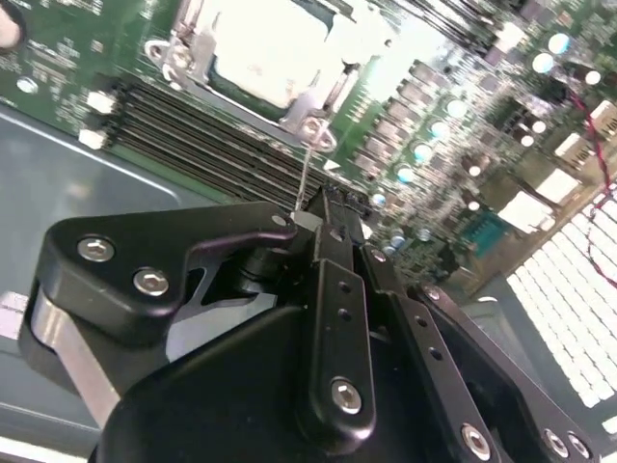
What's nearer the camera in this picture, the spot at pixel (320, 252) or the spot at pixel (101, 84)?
Looks like the spot at pixel (320, 252).
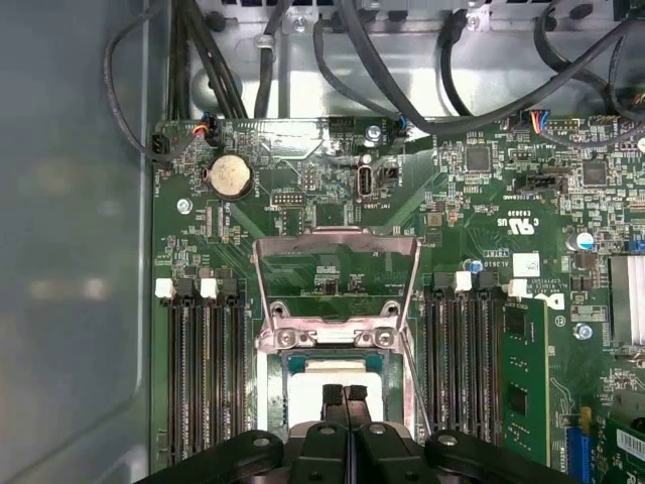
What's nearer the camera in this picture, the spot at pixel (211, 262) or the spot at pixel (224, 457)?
Looks like the spot at pixel (224, 457).
